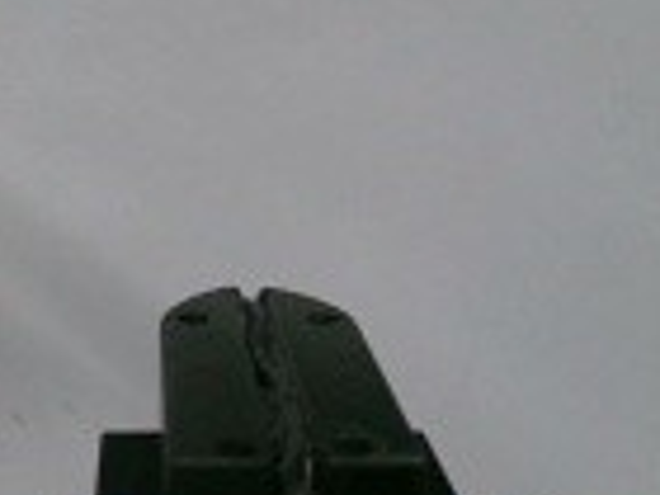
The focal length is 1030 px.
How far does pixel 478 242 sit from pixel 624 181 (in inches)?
1.58

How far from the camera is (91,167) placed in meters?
0.239

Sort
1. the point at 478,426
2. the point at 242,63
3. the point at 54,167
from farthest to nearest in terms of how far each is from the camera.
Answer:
the point at 242,63 > the point at 54,167 > the point at 478,426

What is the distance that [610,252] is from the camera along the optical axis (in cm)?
23.5

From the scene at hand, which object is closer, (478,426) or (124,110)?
(478,426)

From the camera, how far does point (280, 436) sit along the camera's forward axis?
0.083 meters

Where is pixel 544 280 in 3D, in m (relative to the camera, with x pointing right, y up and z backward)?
(0.044, -0.007, -0.228)

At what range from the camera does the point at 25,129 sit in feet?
0.803

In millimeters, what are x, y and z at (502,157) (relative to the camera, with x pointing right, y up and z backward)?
(39, 21, -251)

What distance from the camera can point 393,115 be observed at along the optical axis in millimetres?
257

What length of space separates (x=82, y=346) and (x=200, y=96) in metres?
0.079

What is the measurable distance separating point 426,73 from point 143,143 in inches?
2.94

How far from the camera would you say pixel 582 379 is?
21.2 cm

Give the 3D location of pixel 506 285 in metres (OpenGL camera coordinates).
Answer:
(0.036, -0.008, -0.226)

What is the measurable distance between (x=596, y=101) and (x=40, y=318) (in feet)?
0.477

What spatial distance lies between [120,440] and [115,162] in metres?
0.158

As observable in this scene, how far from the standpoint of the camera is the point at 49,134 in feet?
0.803

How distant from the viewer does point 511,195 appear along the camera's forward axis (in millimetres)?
243

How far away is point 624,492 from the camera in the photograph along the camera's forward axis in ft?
0.646

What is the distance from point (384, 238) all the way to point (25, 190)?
83mm

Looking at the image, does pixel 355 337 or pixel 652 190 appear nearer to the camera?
pixel 355 337

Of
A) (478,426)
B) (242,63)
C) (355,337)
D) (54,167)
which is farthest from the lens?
(242,63)
